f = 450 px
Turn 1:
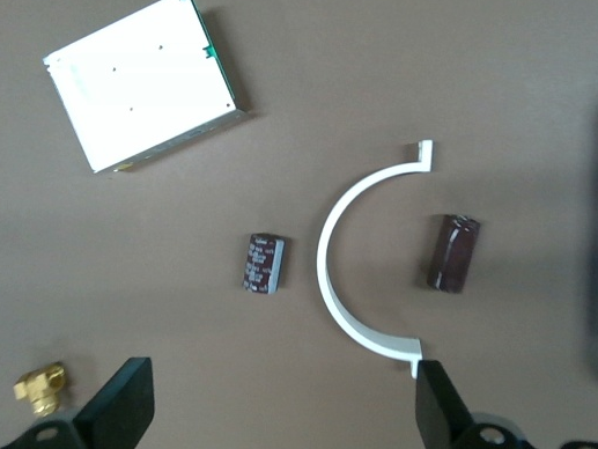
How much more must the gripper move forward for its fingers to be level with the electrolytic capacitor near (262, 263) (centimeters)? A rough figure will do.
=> It's 21 cm.
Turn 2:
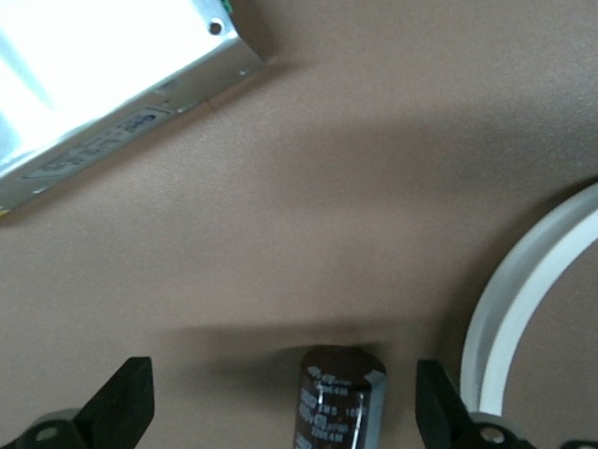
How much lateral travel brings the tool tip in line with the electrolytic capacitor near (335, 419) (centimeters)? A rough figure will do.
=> Should be 2 cm to the right.
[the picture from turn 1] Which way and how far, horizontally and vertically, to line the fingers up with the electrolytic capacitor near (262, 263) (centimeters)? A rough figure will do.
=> It needs 3 cm to the left and 0 cm up.
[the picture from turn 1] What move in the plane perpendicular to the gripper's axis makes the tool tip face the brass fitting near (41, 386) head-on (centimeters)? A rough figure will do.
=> The offset is 24 cm to the left and 12 cm down.
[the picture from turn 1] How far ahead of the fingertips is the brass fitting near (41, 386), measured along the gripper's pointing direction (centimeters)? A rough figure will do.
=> 24 cm or so.
